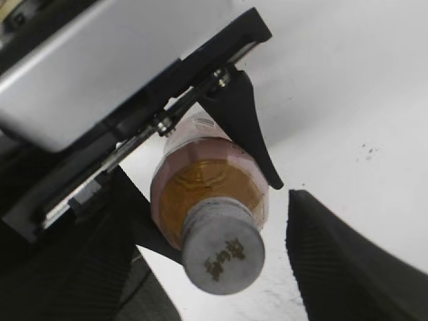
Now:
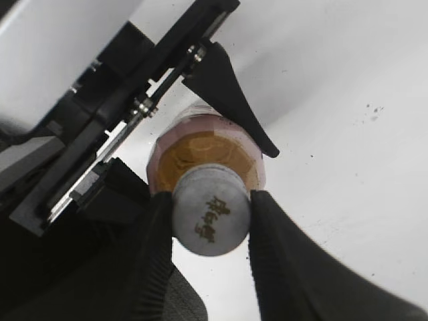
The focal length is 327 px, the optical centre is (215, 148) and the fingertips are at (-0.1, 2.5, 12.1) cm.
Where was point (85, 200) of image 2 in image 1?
[84, 211]
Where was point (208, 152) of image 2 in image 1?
[219, 180]
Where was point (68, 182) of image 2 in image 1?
[68, 188]
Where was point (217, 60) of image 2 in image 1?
[241, 90]
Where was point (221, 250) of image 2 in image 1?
[221, 290]
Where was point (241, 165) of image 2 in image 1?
[250, 198]
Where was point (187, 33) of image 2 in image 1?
[216, 57]
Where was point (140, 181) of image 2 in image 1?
[141, 196]
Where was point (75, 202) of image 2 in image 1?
[73, 211]
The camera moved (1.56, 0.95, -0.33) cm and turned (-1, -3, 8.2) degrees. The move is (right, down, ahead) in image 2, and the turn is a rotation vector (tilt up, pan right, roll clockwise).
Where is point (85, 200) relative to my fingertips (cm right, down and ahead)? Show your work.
In image 1: (84, 211)
Lens distortion: small
Corrected for the turn = (84, 211) rotated by (1, 3, -8.2) degrees = (113, 220)
Parallax in x = 113 - 85 = 28 px
Pixels from centre = 113 - 215 = -102 px
Depth = (focal length * move right - pixels from centre * move ahead) / parallax = (327 * 1.56 - (-102) * (-0.33)) / 28 = (510.12 - 33.66) / 28 = 476.46 / 28 = 17.0 cm
Right of the camera = (x - centre x) * depth / focal length = (85 - 215) * 17.0 / 327 = -6.8 cm
Down from the camera = (y - centre y) * depth / focal length = (200 - 148) * 17.0 / 327 = 2.7 cm
Offset = (right, down, depth) - fingertips = (-6.8, 2.7, 17.0) - (-0.1, 2.5, 12.1) = (-6.7, 0.2, 4.9) cm
Between the fingers? no
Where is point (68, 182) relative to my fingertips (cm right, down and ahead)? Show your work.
In image 1: (68, 188)
Lens distortion: small
Corrected for the turn = (68, 188) rotated by (1, 3, -8.2) degrees = (95, 200)
Parallax in x = 95 - 68 = 27 px
Pixels from centre = 95 - 215 = -120 px
Depth = (focal length * move right - pixels from centre * move ahead) / parallax = (327 * 1.56 - (-120) * (-0.33)) / 27 = (510.12 - 39.6) / 27 = 470.52 / 27 = 17.4 cm
Right of the camera = (x - centre x) * depth / focal length = (68 - 215) * 17.4 / 327 = -7.8 cm
Down from the camera = (y - centre y) * depth / focal length = (182 - 148) * 17.4 / 327 = 1.8 cm
Offset = (right, down, depth) - fingertips = (-7.8, 1.8, 17.4) - (-0.1, 2.5, 12.1) = (-7.7, -0.7, 5.3) cm
Between the fingers? no
